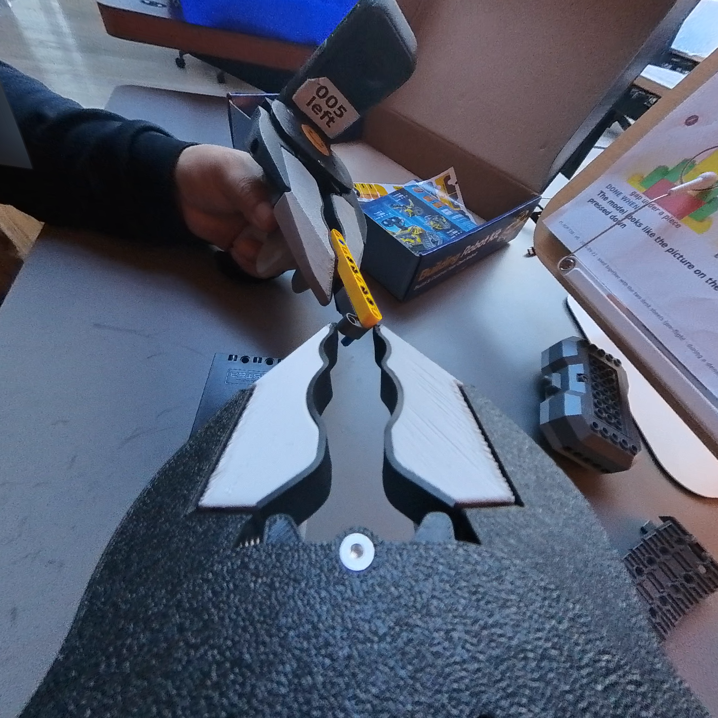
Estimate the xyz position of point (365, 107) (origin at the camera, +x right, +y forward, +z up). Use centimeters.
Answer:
(0.5, 21.2, 17.7)

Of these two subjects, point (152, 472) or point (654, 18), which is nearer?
point (152, 472)

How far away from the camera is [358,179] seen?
42.8 centimetres

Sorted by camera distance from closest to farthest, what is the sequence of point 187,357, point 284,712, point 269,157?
point 284,712
point 269,157
point 187,357

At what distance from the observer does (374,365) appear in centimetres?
25.0

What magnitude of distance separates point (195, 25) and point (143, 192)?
416 millimetres

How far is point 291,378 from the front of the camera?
99mm

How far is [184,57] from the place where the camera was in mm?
2552

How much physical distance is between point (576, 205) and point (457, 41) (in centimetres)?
32.0

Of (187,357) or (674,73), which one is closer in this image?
(187,357)

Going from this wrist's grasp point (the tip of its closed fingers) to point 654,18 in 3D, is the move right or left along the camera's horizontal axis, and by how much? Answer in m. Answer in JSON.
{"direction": "right", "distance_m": 0.289}

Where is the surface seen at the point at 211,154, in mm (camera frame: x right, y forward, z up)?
(-108, 219, 149)

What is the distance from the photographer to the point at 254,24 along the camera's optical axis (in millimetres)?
462

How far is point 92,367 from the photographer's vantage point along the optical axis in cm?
20.8

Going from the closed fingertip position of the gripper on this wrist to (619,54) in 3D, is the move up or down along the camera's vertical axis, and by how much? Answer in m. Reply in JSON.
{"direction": "up", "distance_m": 0.300}

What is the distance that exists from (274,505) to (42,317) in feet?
0.91

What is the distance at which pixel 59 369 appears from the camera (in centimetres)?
20.3

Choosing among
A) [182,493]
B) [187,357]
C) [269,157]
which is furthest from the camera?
[187,357]

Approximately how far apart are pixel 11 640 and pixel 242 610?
18.3 cm

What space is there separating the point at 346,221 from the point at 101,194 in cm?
21.0

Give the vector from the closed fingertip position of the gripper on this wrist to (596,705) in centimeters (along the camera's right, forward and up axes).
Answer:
(3.0, -11.6, -5.7)

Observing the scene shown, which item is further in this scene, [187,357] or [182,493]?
[187,357]

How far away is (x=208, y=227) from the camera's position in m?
0.25

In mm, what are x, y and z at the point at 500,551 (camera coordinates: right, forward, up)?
(26, 56, -35)

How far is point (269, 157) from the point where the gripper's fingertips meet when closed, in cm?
10.9

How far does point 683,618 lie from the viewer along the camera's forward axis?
0.600 ft

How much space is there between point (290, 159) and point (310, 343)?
133 mm
